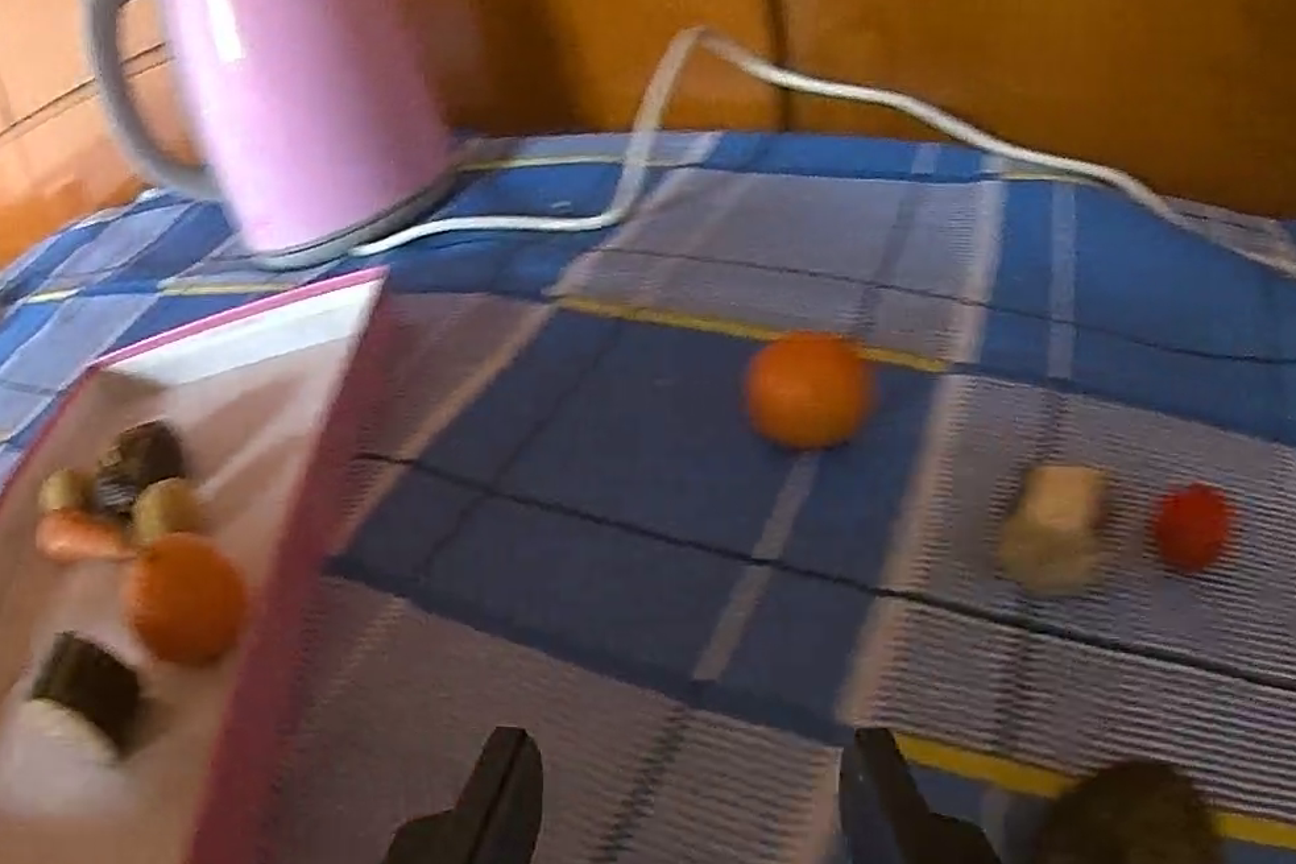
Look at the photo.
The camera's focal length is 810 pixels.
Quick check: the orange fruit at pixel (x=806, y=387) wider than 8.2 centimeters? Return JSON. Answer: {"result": false}
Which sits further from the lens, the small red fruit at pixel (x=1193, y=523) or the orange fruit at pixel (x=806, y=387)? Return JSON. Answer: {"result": "orange fruit"}
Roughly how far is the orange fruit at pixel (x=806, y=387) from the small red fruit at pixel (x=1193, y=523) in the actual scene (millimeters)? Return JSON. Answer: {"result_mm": 121}
